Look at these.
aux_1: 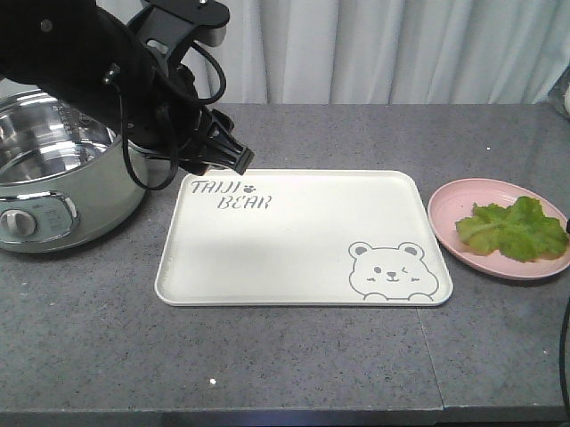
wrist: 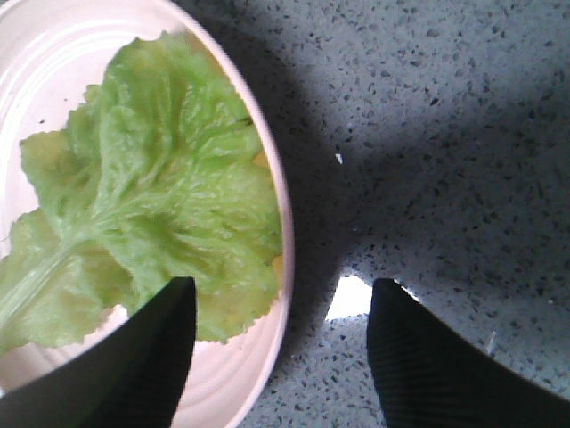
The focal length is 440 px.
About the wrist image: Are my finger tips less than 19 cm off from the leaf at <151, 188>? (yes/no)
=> Yes.
